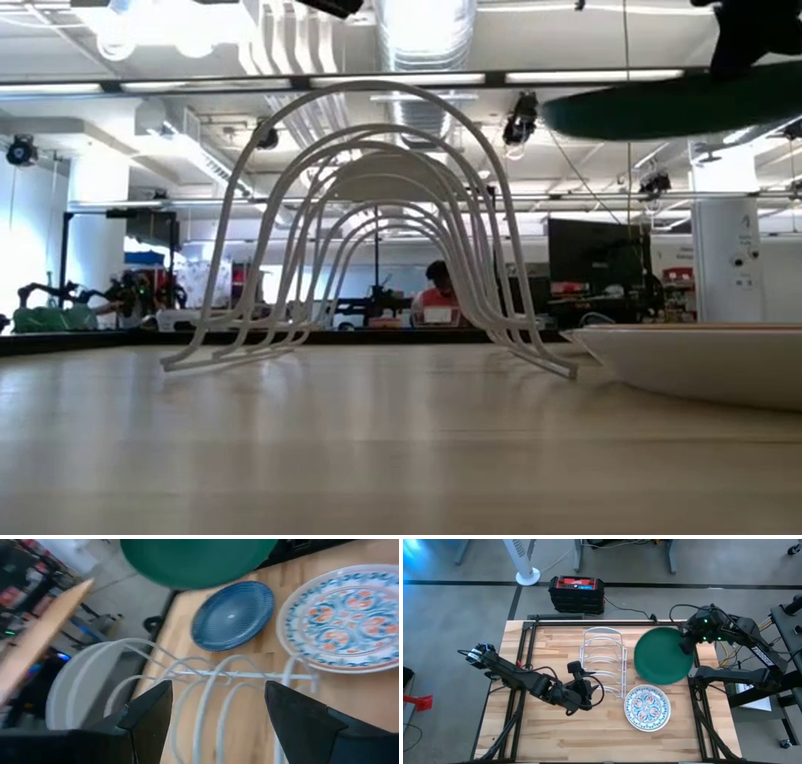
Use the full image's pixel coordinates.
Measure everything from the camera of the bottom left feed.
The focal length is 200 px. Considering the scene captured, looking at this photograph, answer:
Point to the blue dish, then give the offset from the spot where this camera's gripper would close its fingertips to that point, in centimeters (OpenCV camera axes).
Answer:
(232, 615), offset (6.8, -11.4, 40.0)

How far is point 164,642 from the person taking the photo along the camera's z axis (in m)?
0.601

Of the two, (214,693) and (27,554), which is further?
(27,554)

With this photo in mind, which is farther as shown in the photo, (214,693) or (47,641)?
(47,641)

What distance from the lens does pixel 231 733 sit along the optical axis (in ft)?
1.148

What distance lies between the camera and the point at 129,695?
53.4 cm

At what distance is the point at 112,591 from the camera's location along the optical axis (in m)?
3.616

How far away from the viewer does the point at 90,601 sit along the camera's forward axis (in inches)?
136.91

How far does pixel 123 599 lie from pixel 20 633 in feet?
5.036

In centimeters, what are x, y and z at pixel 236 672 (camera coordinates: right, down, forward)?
(7.1, 4.0, 41.0)

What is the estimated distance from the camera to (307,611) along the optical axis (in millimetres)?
395

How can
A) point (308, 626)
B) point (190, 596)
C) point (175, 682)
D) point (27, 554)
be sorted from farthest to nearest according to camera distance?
point (27, 554), point (190, 596), point (175, 682), point (308, 626)

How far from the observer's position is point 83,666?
28.1 centimetres

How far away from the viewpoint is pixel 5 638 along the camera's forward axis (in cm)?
204.2

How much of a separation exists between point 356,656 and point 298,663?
0.083 m

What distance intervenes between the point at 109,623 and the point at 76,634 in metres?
0.476

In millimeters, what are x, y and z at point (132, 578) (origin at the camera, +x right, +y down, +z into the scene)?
(-1221, -1322, 3567)

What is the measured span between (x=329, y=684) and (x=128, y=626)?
2667 millimetres
